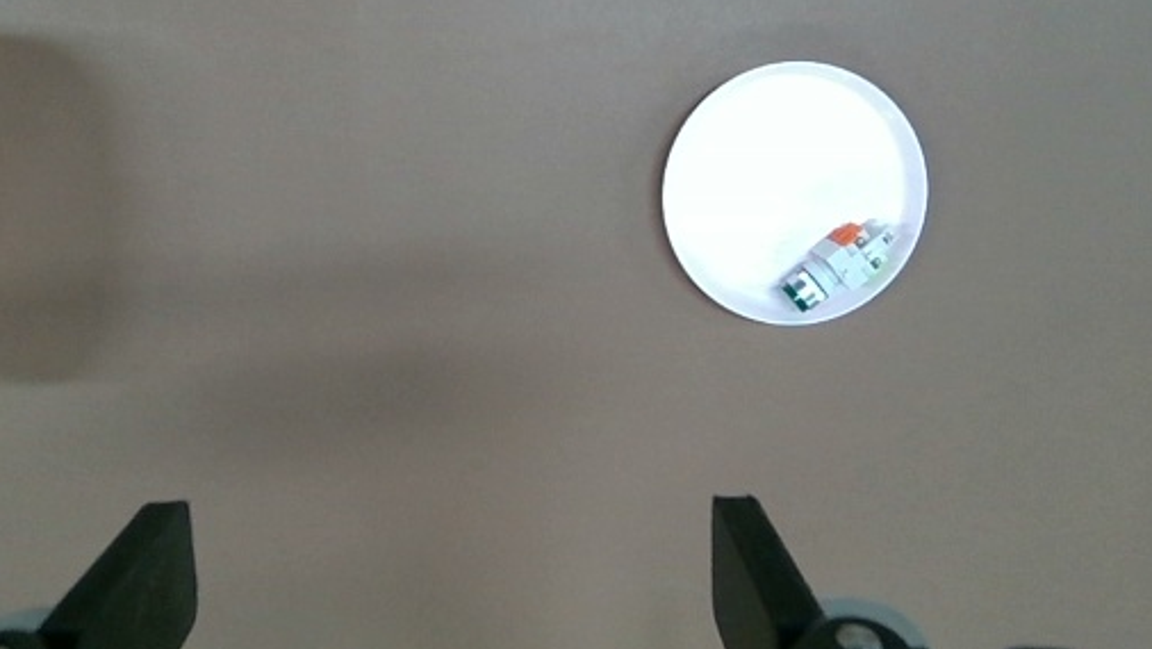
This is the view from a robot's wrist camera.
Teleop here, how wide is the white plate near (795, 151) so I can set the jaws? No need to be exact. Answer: 184mm
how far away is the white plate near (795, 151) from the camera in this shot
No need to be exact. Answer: 623mm
